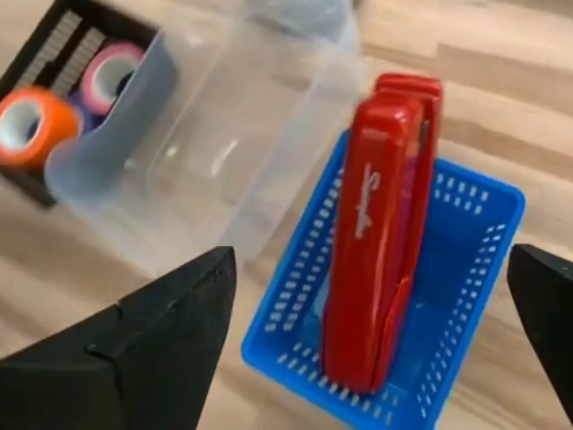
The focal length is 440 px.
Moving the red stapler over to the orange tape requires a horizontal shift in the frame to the left.
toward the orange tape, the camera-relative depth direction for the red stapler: farther
